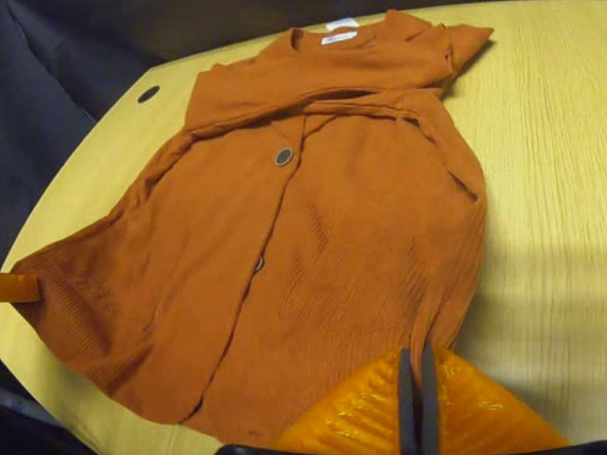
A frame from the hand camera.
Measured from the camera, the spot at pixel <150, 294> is 319mm away.
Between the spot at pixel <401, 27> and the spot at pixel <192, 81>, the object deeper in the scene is the spot at pixel <192, 81>.
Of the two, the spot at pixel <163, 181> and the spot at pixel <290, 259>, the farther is the spot at pixel <163, 181>.
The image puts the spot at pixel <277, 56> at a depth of 493mm.
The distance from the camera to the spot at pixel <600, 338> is 167mm.
